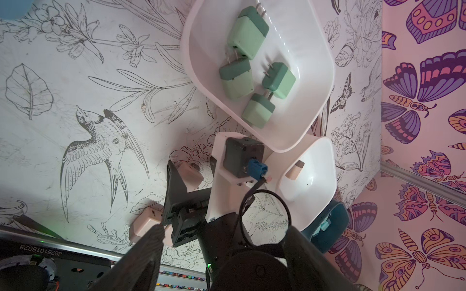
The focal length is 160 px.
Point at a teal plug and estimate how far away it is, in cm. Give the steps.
Pixel: (248, 33)
Edges: (236, 21), (265, 37)
Size in the image = √((265 − 236)² + (37 − 21)²) = 33 px
Physical size ≈ 4.4 cm
Depth = focal length × physical size / size in the image = 160 × 4.4 / 33 = 21.3 cm
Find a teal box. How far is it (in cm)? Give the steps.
Pixel: (235, 73)
Edges: (222, 83), (252, 75)
Size in the image = √((252 − 222)² + (83 − 75)²) = 31 px
Physical size ≈ 4.6 cm
Depth = focal length × physical size / size in the image = 160 × 4.6 / 31 = 23.7 cm
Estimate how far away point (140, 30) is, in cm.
18.7
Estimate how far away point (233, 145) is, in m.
0.159
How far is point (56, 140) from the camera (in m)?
0.185
